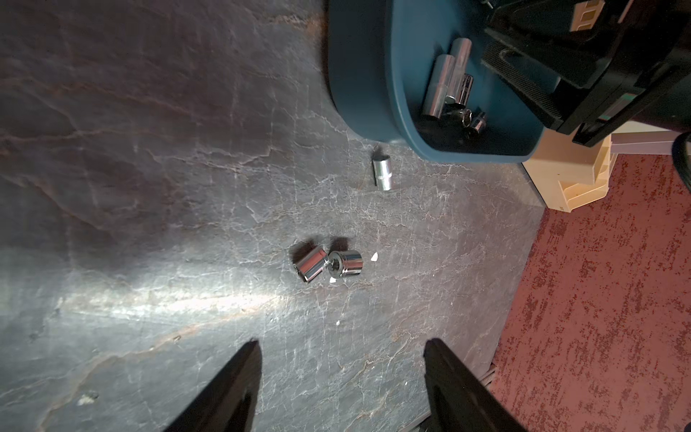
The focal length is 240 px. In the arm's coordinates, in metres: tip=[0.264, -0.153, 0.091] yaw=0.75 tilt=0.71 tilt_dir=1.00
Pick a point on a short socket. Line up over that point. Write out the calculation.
Short socket: at (310, 266)
Going straight down, the gripper lands at: (260, 267)
Error right in the picture ≈ 0.028 m
Error up in the picture ≈ -0.003 m
Picture right, in the arm's axes = (cos(yaw), sin(yaw)) = (cos(0.75), sin(0.75)) = (0.732, 0.682)
Picture up, in the arm's axes = (-sin(yaw), cos(yaw)) = (-0.682, 0.732)
Move = error right × picture right + error up × picture up = 0.028 × (0.732, 0.682) + (-0.003) × (-0.682, 0.732) = (0.023, 0.017) m
New position = tip + move = (0.264, -0.153) + (0.023, 0.017) = (0.287, -0.136) m
Length of the move = √(0.023² + 0.017²) = 0.029 m
Lined up already (within 0.02 m)? 0.029 ≥ 0.02, so no
